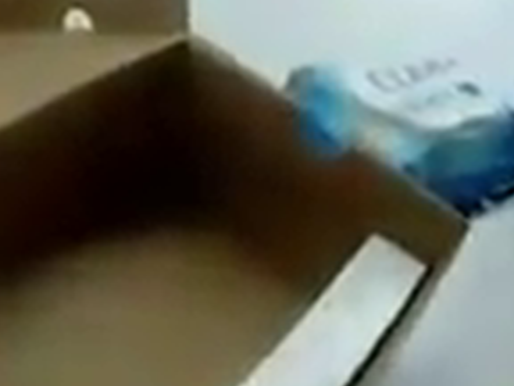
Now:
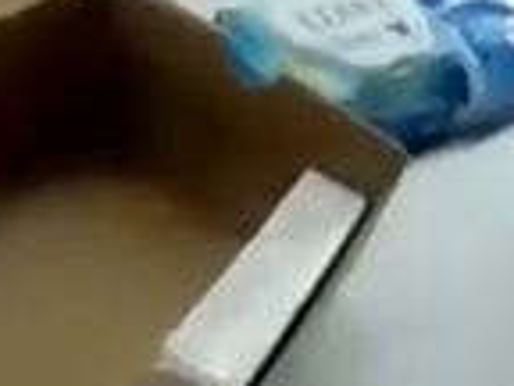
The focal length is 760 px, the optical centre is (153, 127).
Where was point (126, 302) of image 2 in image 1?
[194, 356]
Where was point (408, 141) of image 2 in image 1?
[470, 204]
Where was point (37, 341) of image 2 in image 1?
out of view
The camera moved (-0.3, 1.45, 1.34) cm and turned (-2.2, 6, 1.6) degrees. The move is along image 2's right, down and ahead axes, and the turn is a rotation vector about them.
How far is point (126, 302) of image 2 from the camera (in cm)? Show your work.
Same point in image 1: (194, 356)
Lens distortion: too large to triangulate
Depth ~ 30.8 cm
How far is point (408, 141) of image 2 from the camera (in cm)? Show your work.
Same point in image 1: (470, 204)
Lens distortion: too large to triangulate
Depth ~ 43.7 cm
